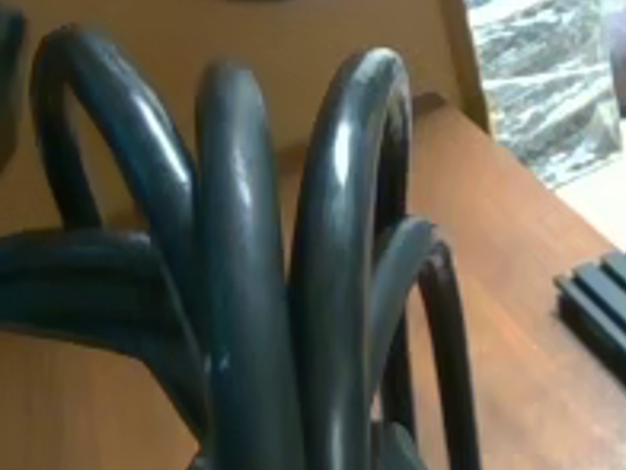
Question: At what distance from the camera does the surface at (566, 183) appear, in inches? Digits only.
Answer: 91.9

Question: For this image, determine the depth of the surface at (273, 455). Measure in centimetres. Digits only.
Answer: 7.3

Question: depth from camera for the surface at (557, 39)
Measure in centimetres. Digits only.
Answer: 218.4

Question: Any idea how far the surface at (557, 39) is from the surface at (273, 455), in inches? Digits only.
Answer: 87.3

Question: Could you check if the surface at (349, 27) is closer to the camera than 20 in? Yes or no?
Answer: No.

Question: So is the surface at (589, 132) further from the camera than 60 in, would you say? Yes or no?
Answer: Yes.

